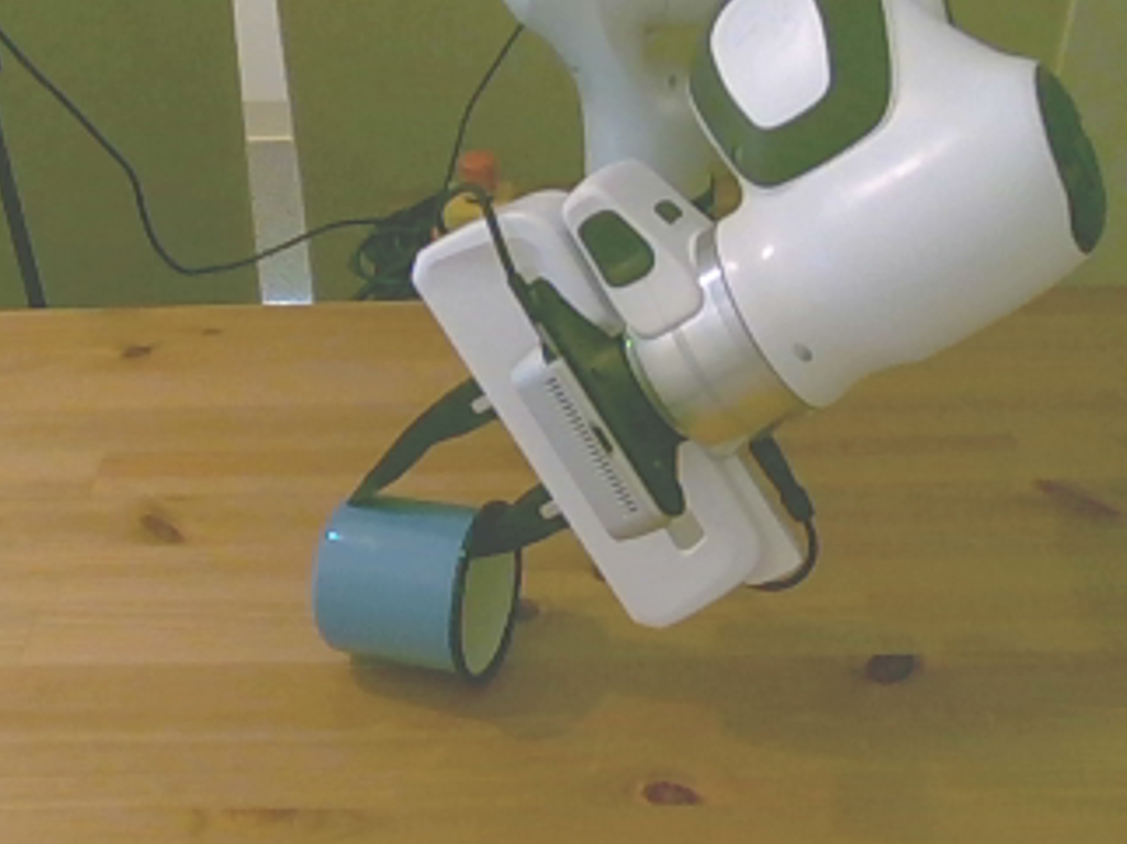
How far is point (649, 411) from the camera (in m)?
0.563
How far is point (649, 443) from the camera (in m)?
0.583
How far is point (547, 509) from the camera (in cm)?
61.7
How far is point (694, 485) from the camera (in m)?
0.579
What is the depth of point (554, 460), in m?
0.600
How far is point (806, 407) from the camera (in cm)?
54.2
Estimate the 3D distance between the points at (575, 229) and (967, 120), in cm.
14.9
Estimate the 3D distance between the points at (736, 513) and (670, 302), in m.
0.100
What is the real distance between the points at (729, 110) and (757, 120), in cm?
1.4
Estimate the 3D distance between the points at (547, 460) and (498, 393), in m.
0.036
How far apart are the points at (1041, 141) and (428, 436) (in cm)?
28.3
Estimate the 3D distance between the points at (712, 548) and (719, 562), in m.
0.007
